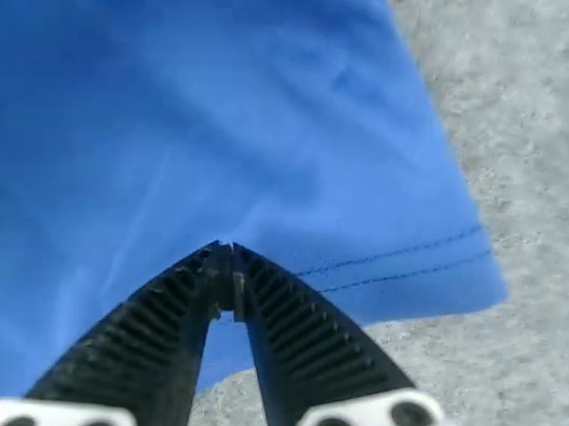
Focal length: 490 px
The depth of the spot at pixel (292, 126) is 13.9 centimetres.
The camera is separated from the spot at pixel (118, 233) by 15.2 centimetres.
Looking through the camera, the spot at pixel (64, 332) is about 16.3 centimetres away.
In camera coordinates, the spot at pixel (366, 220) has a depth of 15.0 centimetres.
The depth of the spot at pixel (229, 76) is 13.4 centimetres.
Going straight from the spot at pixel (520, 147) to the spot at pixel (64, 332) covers 15.8 centimetres.
